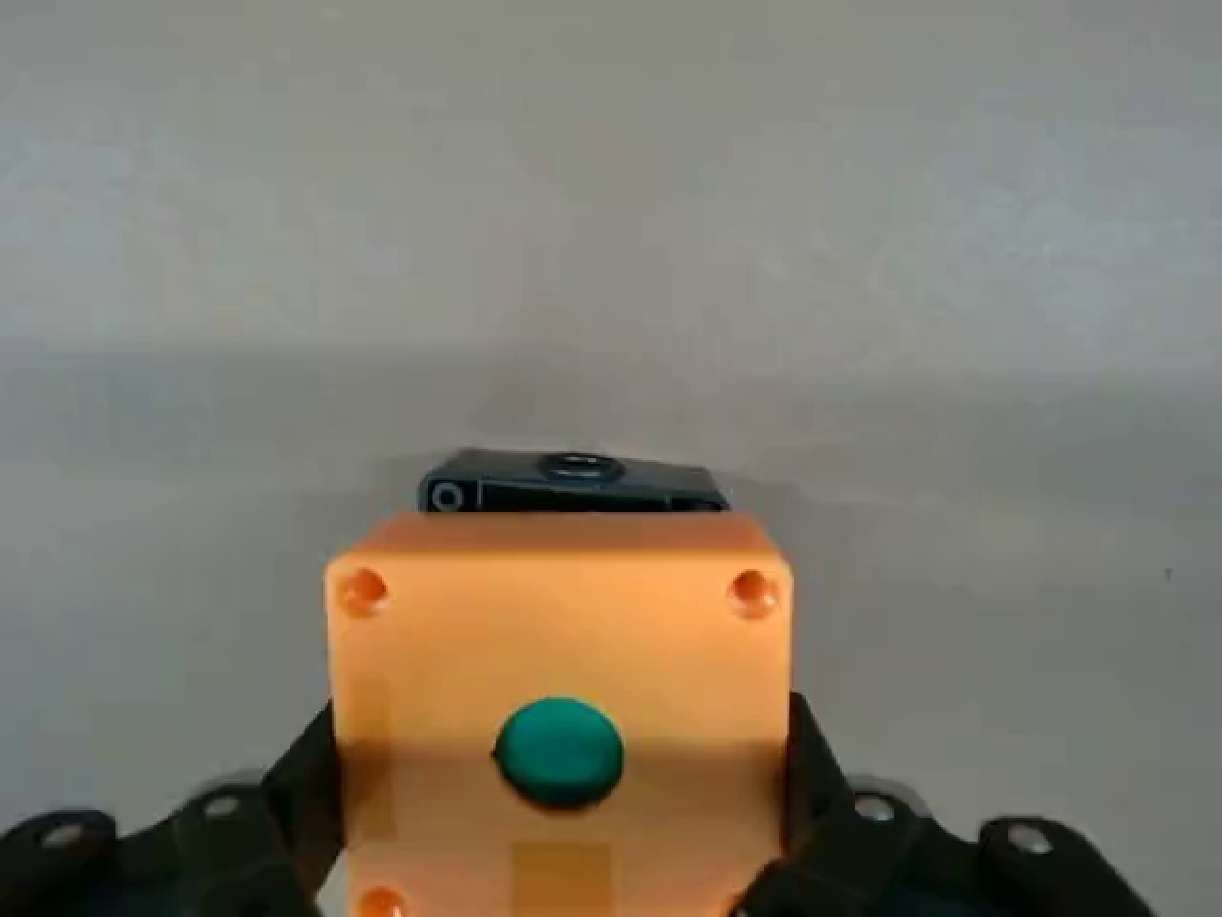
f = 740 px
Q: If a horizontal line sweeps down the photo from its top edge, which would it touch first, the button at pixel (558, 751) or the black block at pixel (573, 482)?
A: The black block.
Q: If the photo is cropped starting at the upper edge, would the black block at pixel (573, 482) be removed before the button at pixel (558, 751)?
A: Yes.
